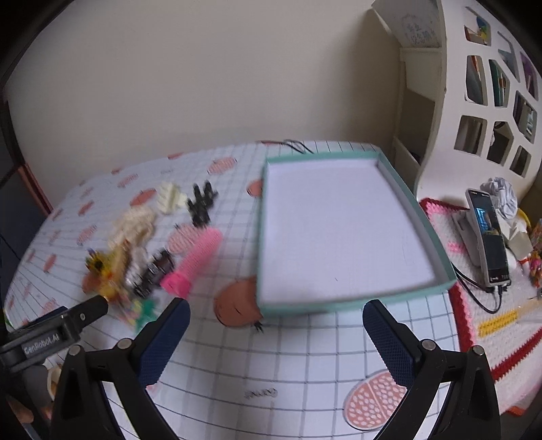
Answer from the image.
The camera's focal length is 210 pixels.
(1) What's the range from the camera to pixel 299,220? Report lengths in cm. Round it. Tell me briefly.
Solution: About 30 centimetres from the camera.
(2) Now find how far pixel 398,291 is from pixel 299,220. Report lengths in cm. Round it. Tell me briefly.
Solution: roughly 17 centimetres
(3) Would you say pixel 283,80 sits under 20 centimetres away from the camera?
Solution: no
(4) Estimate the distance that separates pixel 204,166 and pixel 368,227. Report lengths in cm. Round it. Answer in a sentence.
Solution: I'd say 38 centimetres.
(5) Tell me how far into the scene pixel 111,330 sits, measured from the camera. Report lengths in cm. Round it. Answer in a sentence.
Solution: It's roughly 20 centimetres from the lens.
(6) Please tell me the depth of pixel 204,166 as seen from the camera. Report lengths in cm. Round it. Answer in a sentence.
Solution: Its depth is about 45 centimetres.
